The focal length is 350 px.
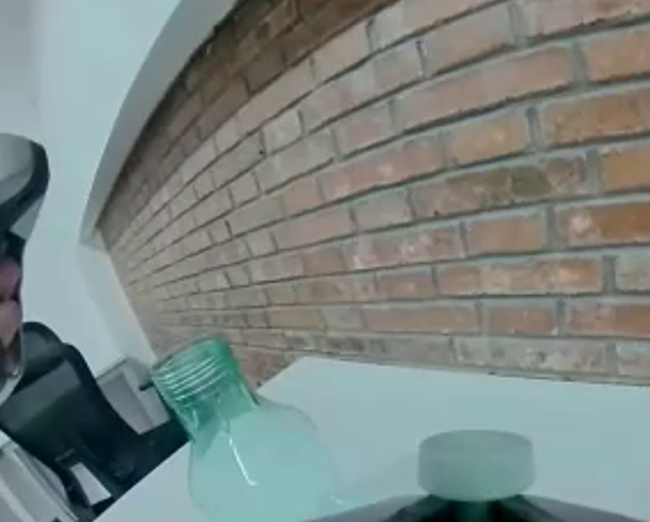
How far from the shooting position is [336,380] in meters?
0.663

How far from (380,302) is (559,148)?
1.236ft

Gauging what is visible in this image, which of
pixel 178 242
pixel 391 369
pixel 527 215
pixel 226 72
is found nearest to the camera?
pixel 527 215

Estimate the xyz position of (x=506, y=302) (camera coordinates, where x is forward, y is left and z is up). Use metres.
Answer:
(0.412, -0.234, -0.050)

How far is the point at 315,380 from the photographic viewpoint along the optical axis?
27.41 inches

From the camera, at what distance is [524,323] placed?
0.398 metres

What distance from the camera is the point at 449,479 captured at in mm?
84

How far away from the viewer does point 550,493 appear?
0.759 feet

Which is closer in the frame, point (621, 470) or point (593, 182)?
point (621, 470)

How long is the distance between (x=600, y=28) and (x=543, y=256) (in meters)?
0.260

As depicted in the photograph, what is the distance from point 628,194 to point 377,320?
0.449 meters

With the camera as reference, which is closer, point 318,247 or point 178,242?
point 318,247

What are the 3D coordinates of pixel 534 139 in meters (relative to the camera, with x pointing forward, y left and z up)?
(0.331, -0.214, 0.145)

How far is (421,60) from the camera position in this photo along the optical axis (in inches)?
16.12

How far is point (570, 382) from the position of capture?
1.184 feet

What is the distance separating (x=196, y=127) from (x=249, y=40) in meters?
0.291

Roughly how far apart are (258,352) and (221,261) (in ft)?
0.911

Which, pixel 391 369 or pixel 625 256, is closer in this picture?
pixel 625 256

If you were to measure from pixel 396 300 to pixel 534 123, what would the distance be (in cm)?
34.2

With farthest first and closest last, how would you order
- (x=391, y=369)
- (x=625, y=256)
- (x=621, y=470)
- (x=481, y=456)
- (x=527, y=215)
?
(x=391, y=369)
(x=527, y=215)
(x=625, y=256)
(x=621, y=470)
(x=481, y=456)

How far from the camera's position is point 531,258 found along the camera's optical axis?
14.52 inches

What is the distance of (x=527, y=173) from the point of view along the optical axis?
34.7 cm

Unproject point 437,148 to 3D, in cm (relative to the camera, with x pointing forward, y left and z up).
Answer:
(42.8, -13.3, 14.7)
